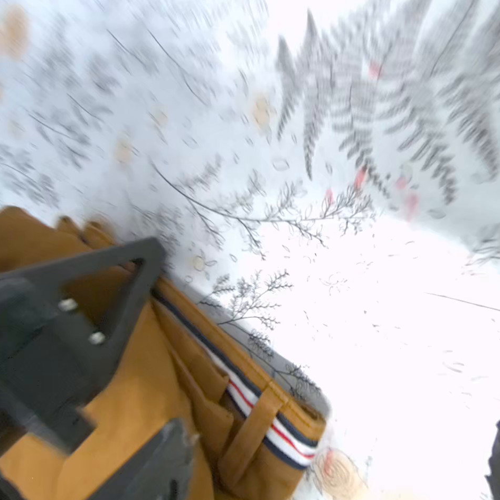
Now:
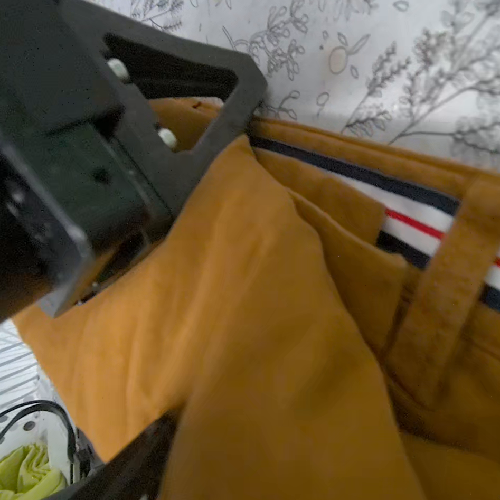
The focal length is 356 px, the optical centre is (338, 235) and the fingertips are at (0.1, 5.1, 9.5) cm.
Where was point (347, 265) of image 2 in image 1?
[204, 416]
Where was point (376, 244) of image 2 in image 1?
[220, 403]
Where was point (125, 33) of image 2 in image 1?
[76, 272]
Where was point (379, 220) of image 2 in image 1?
[224, 387]
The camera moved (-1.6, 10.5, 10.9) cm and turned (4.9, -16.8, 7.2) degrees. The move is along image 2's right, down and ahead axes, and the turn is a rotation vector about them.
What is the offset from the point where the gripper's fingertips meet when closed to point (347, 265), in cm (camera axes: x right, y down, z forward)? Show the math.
In image 1: (204, 416)
Lens distortion: small, but non-square pixels can throw off triangulation
Depth ≈ 9.9 cm
Right of the camera = (x − centre x) × depth / focal length = (347 − 338) × 9.9 / 356 = 0.3 cm
Down from the camera = (y − centre y) × depth / focal length = (265 − 235) × 9.9 / 356 = 0.8 cm
From the fingertips = (right, down, depth) − fingertips = (0.3, 0.8, 9.9) − (0.1, 5.1, 9.5) = (0.2, -4.3, 0.4) cm
Between the fingers? no
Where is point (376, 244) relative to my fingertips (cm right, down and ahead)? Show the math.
In image 1: (220, 403)
Lens distortion: small, but non-square pixels can throw off triangulation
Depth ≈ 10.5 cm
Right of the camera = (x − centre x) × depth / focal length = (376 − 338) × 10.5 / 356 = 1.1 cm
Down from the camera = (y − centre y) × depth / focal length = (244 − 235) × 10.5 / 356 = 0.3 cm
From the fingertips = (right, down, depth) − fingertips = (1.1, 0.3, 10.5) − (0.1, 5.1, 9.5) = (1.0, -4.8, 1.0) cm
Between the fingers? no
